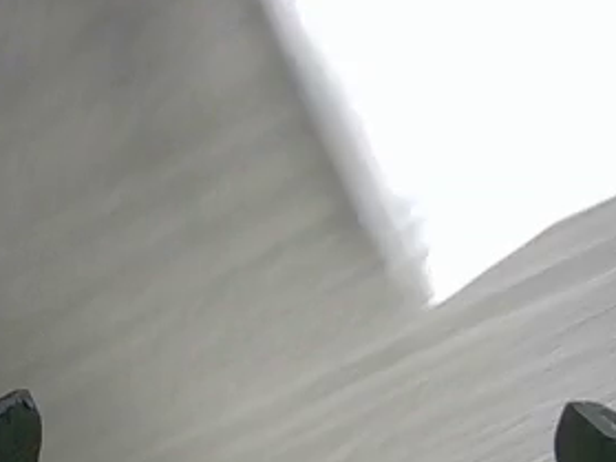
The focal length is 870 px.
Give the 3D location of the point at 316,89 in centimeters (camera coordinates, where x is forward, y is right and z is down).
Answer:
(24.2, 0.3, -3.8)

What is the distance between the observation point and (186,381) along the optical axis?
26.3 cm

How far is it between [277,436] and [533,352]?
0.085 metres

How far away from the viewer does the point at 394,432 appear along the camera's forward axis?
272 mm

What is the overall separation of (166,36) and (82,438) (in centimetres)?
12.4

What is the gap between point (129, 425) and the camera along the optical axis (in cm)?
26.6

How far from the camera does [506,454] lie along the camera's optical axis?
0.909 feet

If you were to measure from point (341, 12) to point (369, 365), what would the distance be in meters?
0.104

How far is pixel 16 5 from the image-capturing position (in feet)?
0.759

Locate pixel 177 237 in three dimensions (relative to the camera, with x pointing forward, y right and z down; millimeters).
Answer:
(250, -37, 2)

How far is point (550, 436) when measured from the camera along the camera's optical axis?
27.6 cm

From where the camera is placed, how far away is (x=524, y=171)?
0.824ft

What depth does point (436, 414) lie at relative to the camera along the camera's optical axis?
27.1 cm

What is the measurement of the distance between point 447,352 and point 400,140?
0.068 meters

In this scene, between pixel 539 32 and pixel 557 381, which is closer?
pixel 539 32

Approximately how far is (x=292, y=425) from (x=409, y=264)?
6.3 cm

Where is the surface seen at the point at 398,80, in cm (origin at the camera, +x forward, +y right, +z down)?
(24.2, 2.5, -4.1)

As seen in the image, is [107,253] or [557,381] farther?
[557,381]

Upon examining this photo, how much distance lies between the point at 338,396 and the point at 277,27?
0.111 m

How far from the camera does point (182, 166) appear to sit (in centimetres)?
24.5

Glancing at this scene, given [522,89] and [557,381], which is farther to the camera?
[557,381]
